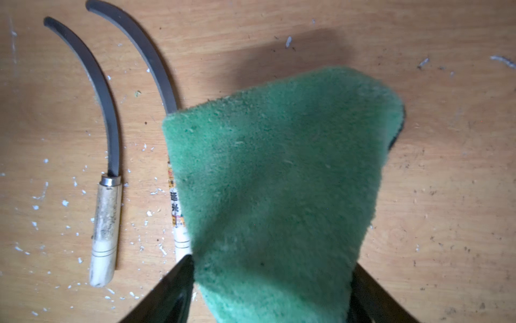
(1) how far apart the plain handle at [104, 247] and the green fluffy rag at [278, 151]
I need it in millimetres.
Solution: 245 millimetres
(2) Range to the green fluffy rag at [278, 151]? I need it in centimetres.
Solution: 9.8 centimetres
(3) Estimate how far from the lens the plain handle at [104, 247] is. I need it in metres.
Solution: 0.212 metres
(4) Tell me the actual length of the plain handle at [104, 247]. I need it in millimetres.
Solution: 134 millimetres
